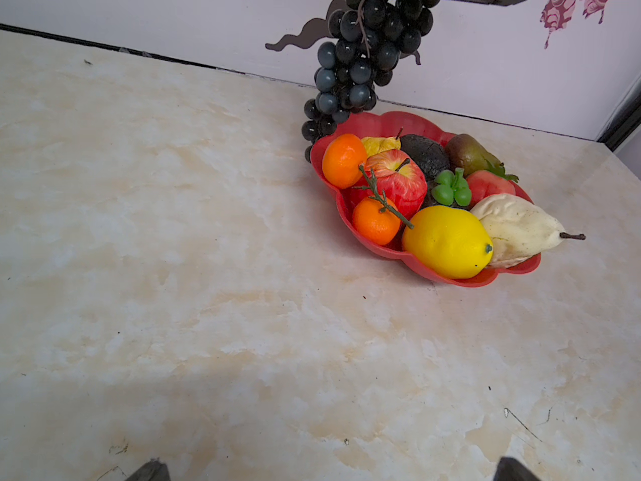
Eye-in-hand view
To line the yellow lemon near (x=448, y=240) up vertically with the orange near (x=343, y=157) in the picture, must the yellow lemon slide to the left?
Yes
Which way in the image would the yellow lemon need to slide to cover the orange near (x=343, y=157), left or right?
Left
If you crop this photo a little at a time from the bottom edge, which of the orange near (x=343, y=157) or the yellow lemon gets cut off first?
The yellow lemon
Using screen coordinates where y increases downward, is the dy needed to move a cursor from the yellow lemon to the orange near (x=343, y=157) positive or negative?
Negative
